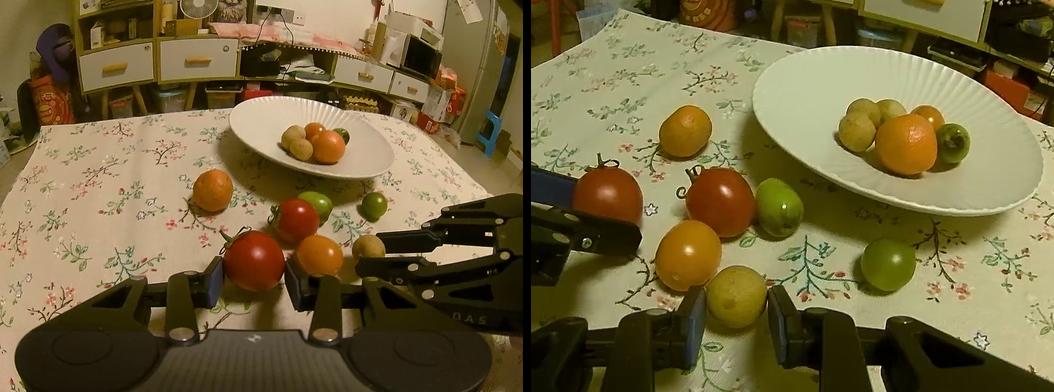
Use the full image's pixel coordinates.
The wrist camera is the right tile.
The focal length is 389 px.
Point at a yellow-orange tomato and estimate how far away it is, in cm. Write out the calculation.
Pixel: (688, 255)
Endpoints: (662, 282), (714, 230)
Span in the image = sqrt((714 - 662)^2 + (282 - 230)^2) = 74 px
Actual span: about 3.5 cm
Distance = focal length * actual span / span in the image = 389 * 3.5 / 74 = 18.4 cm
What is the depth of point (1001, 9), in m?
0.779
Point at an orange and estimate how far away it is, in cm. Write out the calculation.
Pixel: (685, 130)
Endpoints: (663, 154), (706, 112)
Span in the image = sqrt((706 - 663)^2 + (154 - 112)^2) = 60 px
Actual span: about 4.1 cm
Distance = focal length * actual span / span in the image = 389 * 4.1 / 60 = 26.6 cm
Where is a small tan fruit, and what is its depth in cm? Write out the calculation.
Pixel: (737, 294)
Endpoints: (733, 265), (741, 329)
Span in the image = sqrt((741 - 733)^2 + (329 - 265)^2) = 64 px
Actual span: about 2.6 cm
Distance = focal length * actual span / span in the image = 389 * 2.6 / 64 = 15.8 cm
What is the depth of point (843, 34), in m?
1.180
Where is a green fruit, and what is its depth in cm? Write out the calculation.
Pixel: (780, 207)
Endpoints: (778, 178), (782, 238)
Span in the image = sqrt((782 - 778)^2 + (238 - 178)^2) = 60 px
Actual span: about 3.3 cm
Distance = focal length * actual span / span in the image = 389 * 3.3 / 60 = 21.4 cm
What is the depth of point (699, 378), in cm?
15.6
